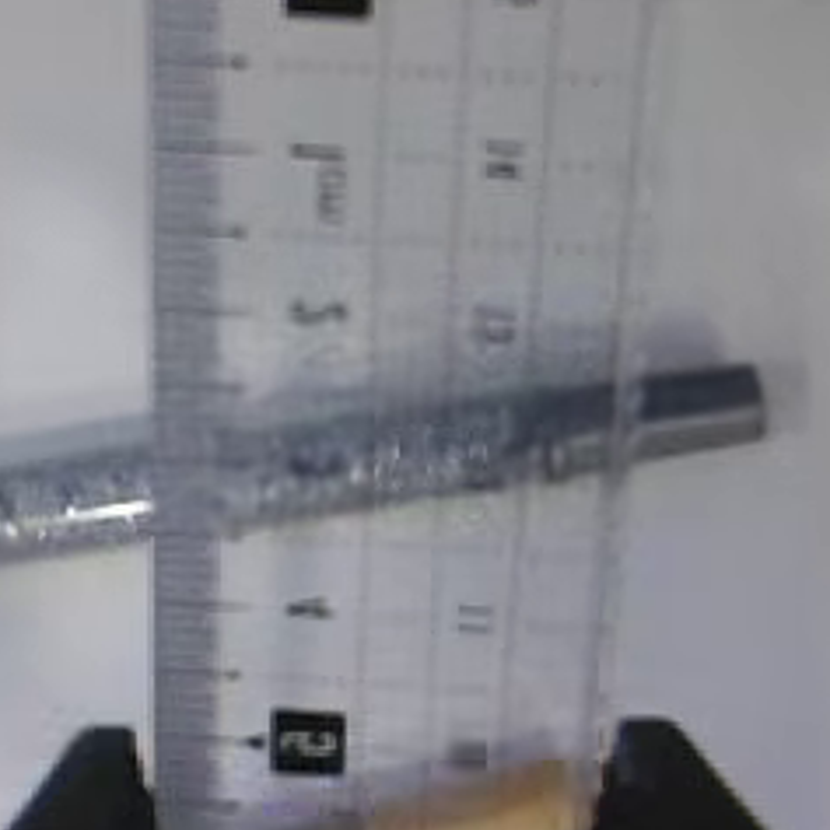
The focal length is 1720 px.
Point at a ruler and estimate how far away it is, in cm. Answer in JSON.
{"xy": [393, 75], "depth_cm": 10.2}
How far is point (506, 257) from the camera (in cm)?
10.6
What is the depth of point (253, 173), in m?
0.104
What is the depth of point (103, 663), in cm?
25.8
